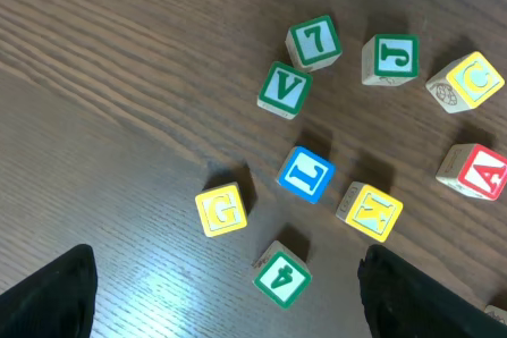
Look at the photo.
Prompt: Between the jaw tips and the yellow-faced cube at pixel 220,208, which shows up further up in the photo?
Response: The yellow-faced cube at pixel 220,208

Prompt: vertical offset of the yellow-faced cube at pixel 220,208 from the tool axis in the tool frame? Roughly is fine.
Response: Down by 0.08 meters

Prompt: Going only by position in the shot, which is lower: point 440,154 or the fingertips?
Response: The fingertips

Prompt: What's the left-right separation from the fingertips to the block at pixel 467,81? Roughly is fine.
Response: Right by 0.17 meters

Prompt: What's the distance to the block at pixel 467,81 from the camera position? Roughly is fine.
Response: 0.25 meters

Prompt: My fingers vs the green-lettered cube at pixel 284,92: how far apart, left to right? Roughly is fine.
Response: Right by 0.04 meters

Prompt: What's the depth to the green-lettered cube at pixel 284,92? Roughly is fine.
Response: 0.26 meters

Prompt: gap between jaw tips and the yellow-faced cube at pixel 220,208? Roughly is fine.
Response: 0.16 meters

